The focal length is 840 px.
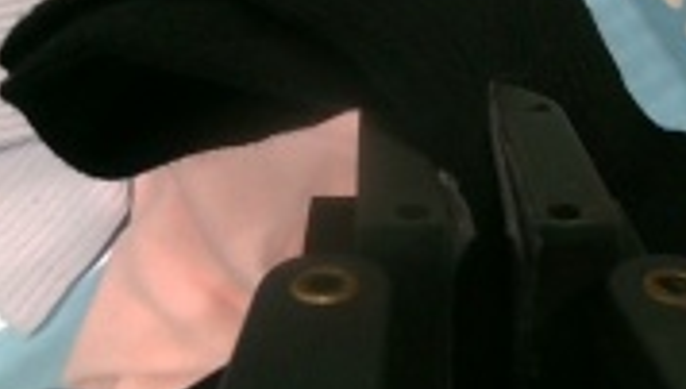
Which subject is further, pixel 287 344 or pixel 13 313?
pixel 13 313

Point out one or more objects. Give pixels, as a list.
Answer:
- black sock [329,36]

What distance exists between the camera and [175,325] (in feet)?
0.787

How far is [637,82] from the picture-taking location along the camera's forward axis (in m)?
0.274

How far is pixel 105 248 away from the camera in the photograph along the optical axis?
0.248m

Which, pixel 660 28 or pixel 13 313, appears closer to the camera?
pixel 13 313

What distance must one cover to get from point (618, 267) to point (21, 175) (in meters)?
0.203

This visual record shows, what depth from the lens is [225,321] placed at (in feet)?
0.782

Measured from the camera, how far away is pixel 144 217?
9.62 inches

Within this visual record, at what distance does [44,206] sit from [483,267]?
0.605 feet

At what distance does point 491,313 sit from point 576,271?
0.038ft

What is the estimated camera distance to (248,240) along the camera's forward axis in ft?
0.787

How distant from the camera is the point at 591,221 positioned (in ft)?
0.255

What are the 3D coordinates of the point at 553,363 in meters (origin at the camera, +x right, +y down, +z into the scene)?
(0.020, 0.016, 0.082)

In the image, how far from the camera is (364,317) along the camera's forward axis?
6.9 centimetres

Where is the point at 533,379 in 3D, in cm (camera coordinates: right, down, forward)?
(1.9, 1.8, 8.3)

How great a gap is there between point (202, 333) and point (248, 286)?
18mm
